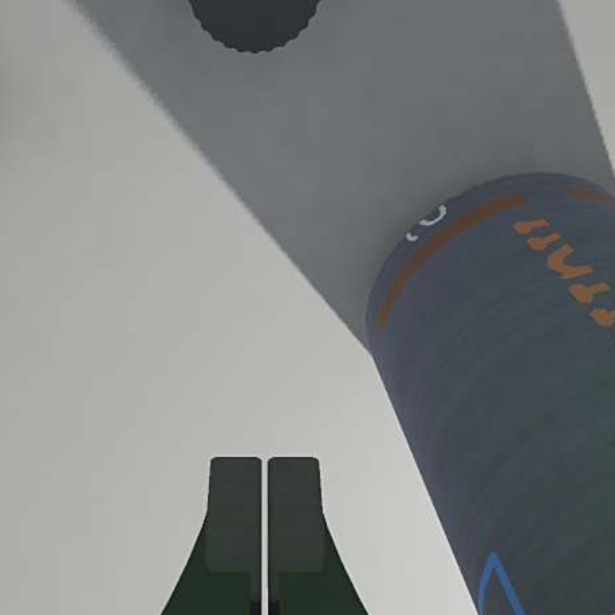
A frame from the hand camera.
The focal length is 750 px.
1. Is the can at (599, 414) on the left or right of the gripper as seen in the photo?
That's right.
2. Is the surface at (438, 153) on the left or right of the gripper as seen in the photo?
That's right.
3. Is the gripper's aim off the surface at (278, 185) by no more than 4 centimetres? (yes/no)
yes
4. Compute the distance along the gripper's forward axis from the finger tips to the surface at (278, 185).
Still 6.8 centimetres.
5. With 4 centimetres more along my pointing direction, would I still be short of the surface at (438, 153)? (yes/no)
yes
